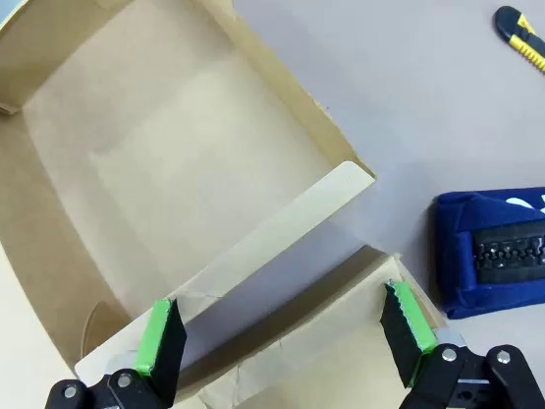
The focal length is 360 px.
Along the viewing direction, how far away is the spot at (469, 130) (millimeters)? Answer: 230
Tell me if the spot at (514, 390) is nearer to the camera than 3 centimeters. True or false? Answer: False
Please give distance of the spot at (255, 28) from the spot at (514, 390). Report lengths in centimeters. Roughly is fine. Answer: 27
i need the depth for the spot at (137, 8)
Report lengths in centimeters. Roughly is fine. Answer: 26
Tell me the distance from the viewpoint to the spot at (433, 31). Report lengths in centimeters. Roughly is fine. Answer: 24
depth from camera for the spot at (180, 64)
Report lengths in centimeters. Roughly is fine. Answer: 25
